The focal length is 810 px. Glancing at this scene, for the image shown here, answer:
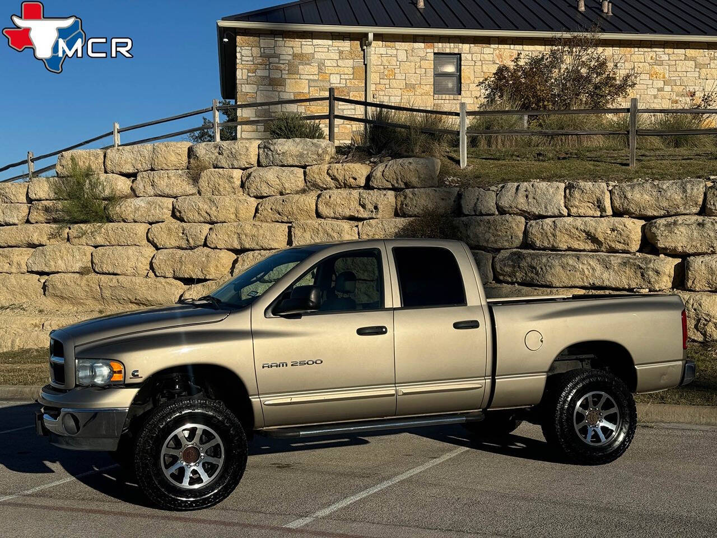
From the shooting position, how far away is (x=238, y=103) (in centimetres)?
2150

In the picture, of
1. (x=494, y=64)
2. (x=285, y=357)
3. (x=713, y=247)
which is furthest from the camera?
(x=494, y=64)

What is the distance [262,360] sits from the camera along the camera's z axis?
6.18m

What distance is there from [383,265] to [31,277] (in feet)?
42.8

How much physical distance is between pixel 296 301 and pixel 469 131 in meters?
10.4

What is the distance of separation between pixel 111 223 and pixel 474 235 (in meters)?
8.15

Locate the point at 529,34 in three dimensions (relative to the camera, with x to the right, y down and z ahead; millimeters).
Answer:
(5047, -6936, 23828)

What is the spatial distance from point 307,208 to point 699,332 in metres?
7.40

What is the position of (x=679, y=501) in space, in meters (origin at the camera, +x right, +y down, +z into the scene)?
(2.35, 1.70, 5.91)

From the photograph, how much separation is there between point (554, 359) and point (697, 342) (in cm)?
579

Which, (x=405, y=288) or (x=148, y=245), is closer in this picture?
(x=405, y=288)

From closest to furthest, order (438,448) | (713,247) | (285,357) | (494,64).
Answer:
(285,357) < (438,448) < (713,247) < (494,64)

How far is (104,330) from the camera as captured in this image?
6031 mm

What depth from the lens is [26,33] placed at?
20.8 m

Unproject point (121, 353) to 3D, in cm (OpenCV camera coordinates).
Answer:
(-173, 62, 587)

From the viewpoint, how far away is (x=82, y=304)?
55.7ft

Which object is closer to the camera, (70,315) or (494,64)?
(70,315)

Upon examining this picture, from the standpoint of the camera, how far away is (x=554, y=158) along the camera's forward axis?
635 inches

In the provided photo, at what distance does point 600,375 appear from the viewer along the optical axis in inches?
276

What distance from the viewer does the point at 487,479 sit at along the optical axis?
6.54m

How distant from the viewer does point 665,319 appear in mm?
7254

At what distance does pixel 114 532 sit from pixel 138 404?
1.05 metres

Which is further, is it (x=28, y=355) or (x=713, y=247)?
(x=28, y=355)
